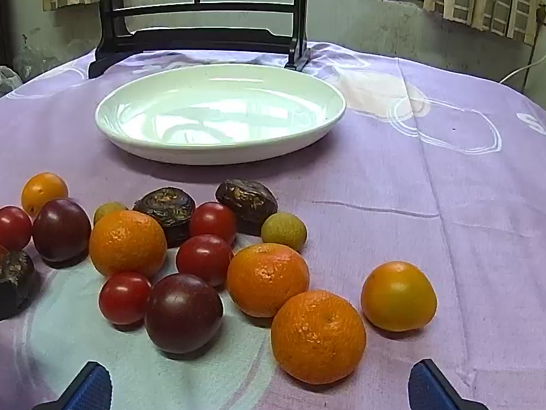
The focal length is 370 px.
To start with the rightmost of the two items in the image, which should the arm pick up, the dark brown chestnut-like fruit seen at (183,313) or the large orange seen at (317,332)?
The large orange
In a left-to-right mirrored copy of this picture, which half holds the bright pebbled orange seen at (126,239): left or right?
Right
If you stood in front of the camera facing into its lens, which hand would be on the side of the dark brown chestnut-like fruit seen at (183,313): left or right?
Right
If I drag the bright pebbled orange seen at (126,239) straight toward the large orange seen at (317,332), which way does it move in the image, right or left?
Right
